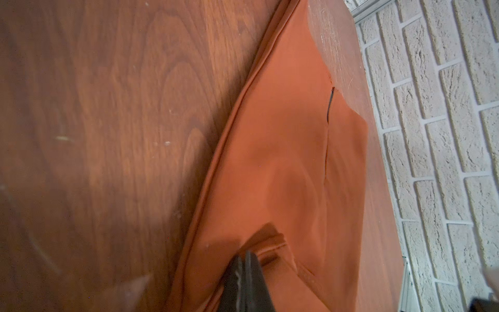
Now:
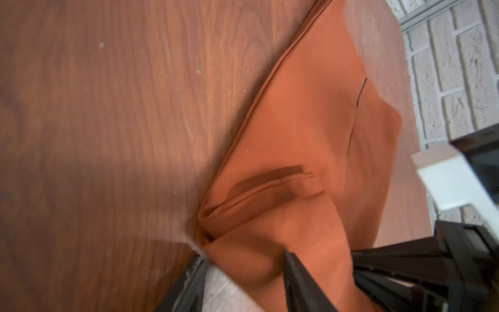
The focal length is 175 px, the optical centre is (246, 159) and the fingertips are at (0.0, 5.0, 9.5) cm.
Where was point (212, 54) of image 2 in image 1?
[95, 99]
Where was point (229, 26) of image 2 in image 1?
[128, 43]
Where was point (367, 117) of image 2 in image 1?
[338, 132]
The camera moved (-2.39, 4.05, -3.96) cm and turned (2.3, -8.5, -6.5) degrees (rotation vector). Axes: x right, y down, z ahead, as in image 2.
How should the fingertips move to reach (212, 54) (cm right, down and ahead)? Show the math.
In image 1: (95, 99)
Lens distortion: small
Without the rotation = (95, 99) rotated by (-2.3, 8.5, 6.5) degrees = (143, 99)
Disparity in x = 143 - 212 = -69 px
Pixels from centre = 143 - 246 = -103 px
Depth = (focal length * move right - pixels from centre * move ahead) / disparity = (175 * (-2.39) - (-103) * (-3.96)) / (-69) = (-418.25 - 407.88) / (-69) = -826.13 / (-69) = 12.0 cm
Right of the camera ≈ -2.3 cm
Down from the camera ≈ -6.8 cm
Offset = (right, down, depth) - fingertips = (-2.3, -6.8, 12.0) - (0.0, 5.0, 9.5) = (-2.3, -11.8, 2.5) cm
Would the fingertips close on that exact spot? no
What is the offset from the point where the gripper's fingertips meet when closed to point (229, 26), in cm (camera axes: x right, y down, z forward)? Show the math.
In image 1: (128, 43)
Lens distortion: small
Without the rotation = (128, 43) rotated by (-2.3, 8.5, 6.5) degrees = (177, 51)
Disparity in x = 177 - 229 = -52 px
Pixels from centre = 177 - 246 = -69 px
Depth = (focal length * move right - pixels from centre * move ahead) / disparity = (175 * (-2.39) - (-69) * (-3.96)) / (-52) = (-418.25 - 273.24) / (-52) = -691.49 / (-52) = 13.3 cm
Right of the camera ≈ -1.3 cm
Down from the camera ≈ -9.5 cm
Offset = (right, down, depth) - fingertips = (-1.3, -9.5, 13.3) - (0.0, 5.0, 9.5) = (-1.3, -14.5, 3.8) cm
Would the fingertips close on that exact spot? no
